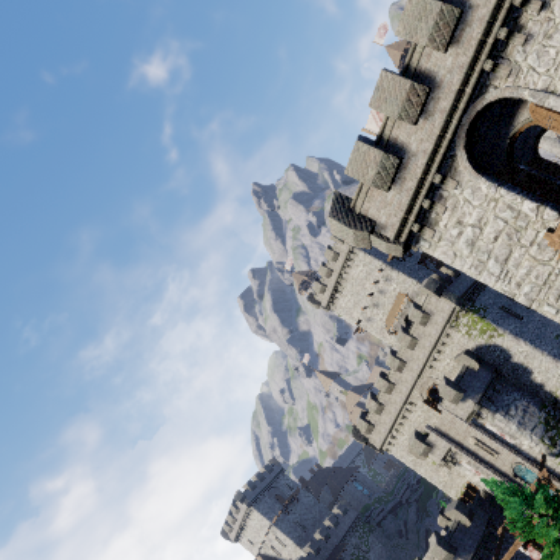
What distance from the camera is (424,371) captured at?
48708mm

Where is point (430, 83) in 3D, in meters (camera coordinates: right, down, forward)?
(5.30, -6.78, 16.00)

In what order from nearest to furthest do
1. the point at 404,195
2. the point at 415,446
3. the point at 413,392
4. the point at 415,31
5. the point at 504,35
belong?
the point at 504,35 < the point at 415,31 < the point at 404,195 < the point at 415,446 < the point at 413,392

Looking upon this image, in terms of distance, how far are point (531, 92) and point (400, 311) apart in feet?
154

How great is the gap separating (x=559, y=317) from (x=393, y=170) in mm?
7702

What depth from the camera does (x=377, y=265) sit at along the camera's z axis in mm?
60946

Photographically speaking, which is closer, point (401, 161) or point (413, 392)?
point (401, 161)

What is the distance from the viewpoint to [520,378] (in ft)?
143

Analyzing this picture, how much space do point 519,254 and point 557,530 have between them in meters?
22.2

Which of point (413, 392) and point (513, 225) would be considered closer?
point (513, 225)

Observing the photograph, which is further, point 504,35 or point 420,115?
point 420,115

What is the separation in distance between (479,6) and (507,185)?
5.84 metres

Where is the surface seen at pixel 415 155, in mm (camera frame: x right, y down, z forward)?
(5021, -4524, 16965)

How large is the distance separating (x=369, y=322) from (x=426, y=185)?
47.9 meters

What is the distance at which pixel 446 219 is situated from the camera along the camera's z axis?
1740cm

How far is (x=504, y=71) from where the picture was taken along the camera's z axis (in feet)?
48.8

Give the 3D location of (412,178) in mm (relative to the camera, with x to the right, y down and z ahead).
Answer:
(4979, -3749, 17245)

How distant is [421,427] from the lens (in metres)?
50.9

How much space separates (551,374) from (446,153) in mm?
33789

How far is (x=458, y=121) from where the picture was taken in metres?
15.9

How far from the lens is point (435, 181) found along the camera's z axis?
1694cm

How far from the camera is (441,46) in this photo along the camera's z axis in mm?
15206

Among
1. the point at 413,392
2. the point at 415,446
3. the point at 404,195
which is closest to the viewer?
the point at 404,195
